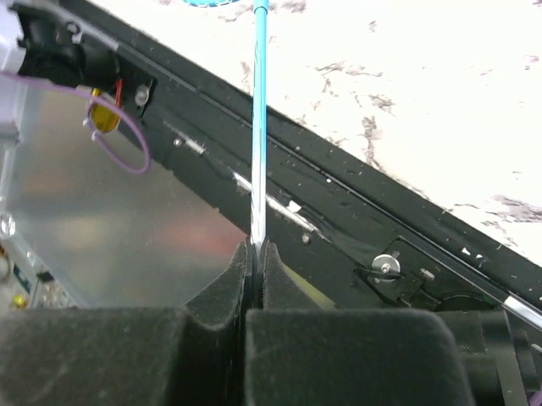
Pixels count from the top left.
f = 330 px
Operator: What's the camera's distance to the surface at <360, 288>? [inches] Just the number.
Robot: 14.7
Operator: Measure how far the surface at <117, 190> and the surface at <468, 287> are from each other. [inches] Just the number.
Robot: 21.0
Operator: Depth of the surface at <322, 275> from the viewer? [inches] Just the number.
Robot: 15.6
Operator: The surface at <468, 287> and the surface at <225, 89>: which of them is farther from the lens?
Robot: surface at <225, 89>
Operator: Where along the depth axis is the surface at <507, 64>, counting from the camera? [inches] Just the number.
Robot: 11.3
